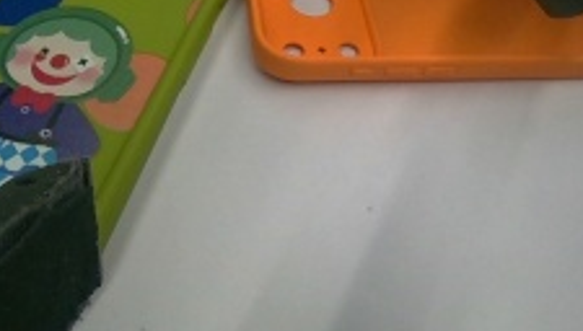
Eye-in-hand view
Estimate the distance between the camera and the spot at (112, 303). Roughly is fine. Answer in a sentence.
I'd say 15 cm.
Camera distance of the spot at (568, 146)? Roughly is fine. Answer in a sentence.
It's about 19 cm away.
Report the depth value at the spot at (485, 239). Roughly is fine. Tell me briefly.
Somewhere near 17 cm.
